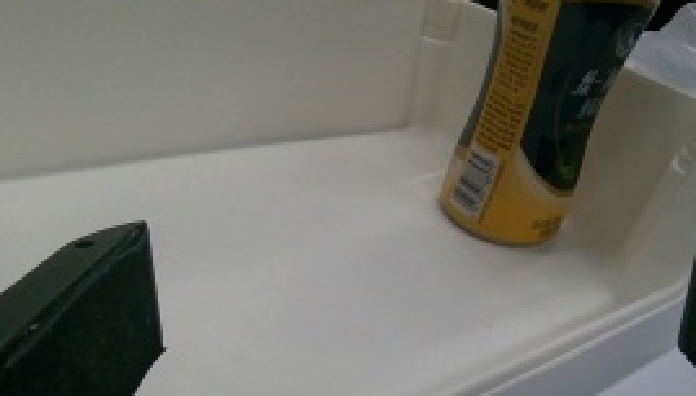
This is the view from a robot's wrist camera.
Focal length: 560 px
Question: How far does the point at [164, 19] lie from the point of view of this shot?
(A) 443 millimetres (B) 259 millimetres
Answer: (B) 259 millimetres

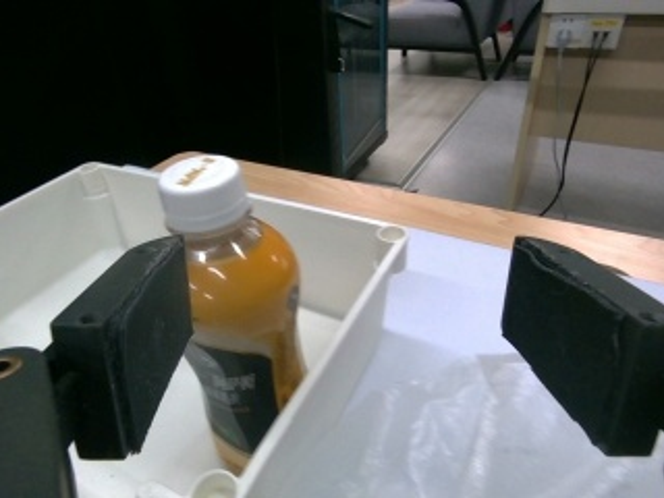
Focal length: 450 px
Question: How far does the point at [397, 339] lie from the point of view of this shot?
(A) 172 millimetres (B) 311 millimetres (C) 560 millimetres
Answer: (B) 311 millimetres

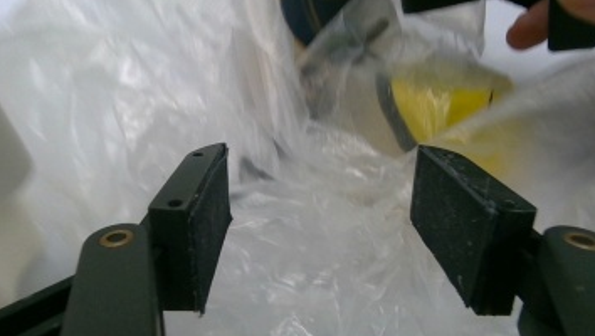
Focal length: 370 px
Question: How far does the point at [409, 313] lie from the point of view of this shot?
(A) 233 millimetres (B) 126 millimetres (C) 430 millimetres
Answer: (B) 126 millimetres

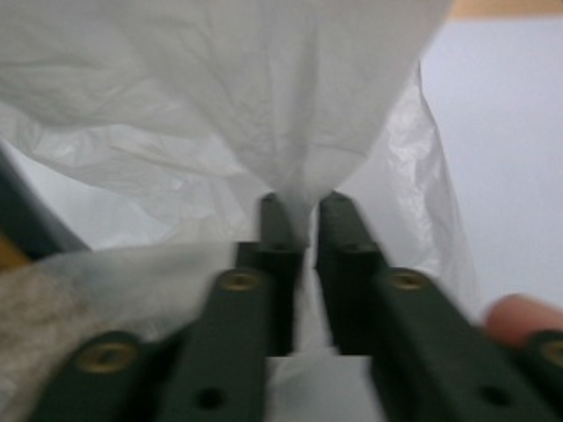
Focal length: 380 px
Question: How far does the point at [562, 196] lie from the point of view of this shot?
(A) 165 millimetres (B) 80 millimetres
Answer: (A) 165 millimetres

